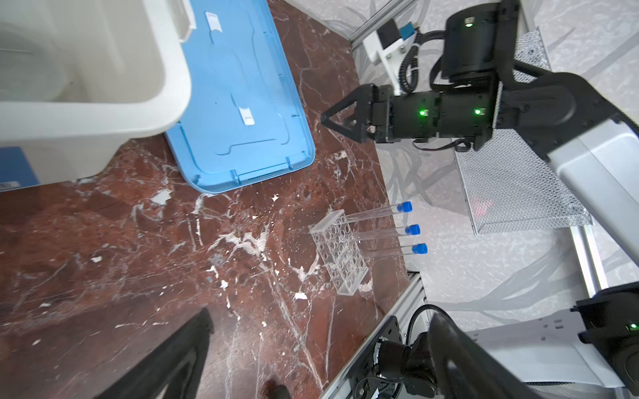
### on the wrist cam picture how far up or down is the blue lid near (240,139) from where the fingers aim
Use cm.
Up 1.1 centimetres

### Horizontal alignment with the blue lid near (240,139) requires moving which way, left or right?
Left

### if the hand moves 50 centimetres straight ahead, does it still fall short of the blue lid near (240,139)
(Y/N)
N

